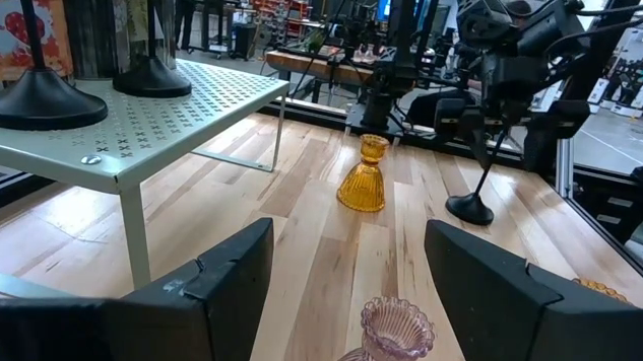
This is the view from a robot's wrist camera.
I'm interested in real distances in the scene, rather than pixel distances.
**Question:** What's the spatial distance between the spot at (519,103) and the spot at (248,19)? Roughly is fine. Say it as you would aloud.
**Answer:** one hundred thirty-nine inches

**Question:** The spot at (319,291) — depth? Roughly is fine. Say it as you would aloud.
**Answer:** thirteen inches

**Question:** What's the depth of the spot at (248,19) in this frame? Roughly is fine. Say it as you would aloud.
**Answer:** one hundred thirty-five inches

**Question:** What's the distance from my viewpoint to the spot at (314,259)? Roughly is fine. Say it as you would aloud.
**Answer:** fourteen inches

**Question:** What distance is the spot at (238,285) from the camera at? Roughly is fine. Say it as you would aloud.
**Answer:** three inches

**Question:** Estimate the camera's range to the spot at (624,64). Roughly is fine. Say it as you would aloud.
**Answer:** one hundred twenty inches

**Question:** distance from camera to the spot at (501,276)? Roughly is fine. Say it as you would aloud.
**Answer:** three inches

